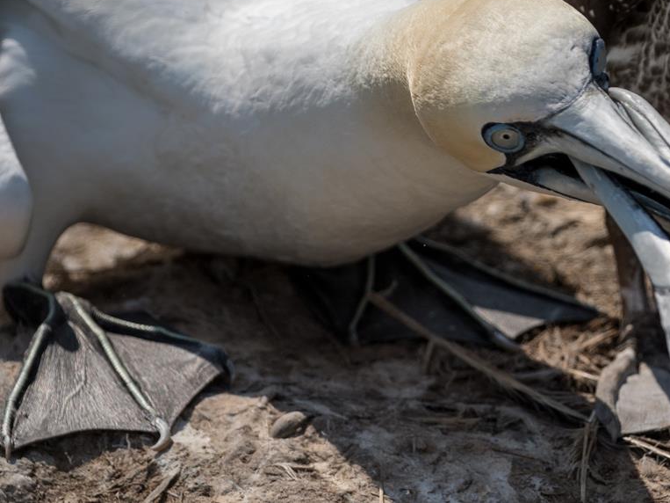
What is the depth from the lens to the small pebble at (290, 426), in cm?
724.2
